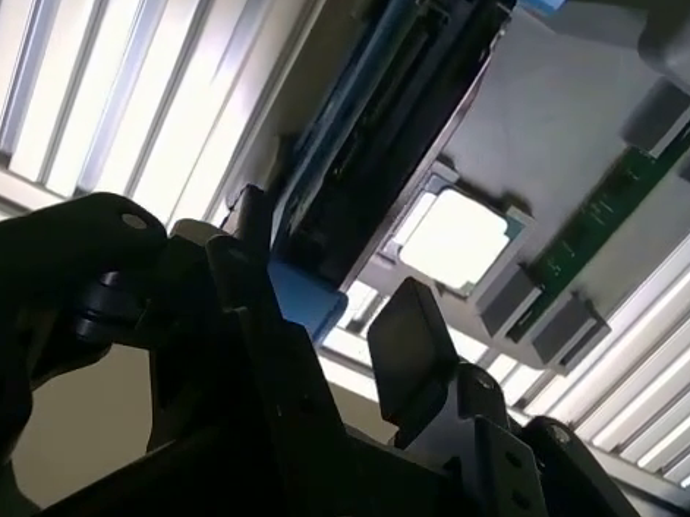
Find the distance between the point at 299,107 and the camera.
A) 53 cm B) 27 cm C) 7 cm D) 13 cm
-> B)
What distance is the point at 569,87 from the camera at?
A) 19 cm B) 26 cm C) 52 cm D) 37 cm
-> B)
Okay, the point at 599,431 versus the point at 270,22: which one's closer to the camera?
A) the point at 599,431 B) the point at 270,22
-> B)
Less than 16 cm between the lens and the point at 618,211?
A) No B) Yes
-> A)
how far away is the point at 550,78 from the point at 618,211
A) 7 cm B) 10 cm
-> A)
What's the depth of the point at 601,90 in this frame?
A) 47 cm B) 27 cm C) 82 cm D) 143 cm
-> B)
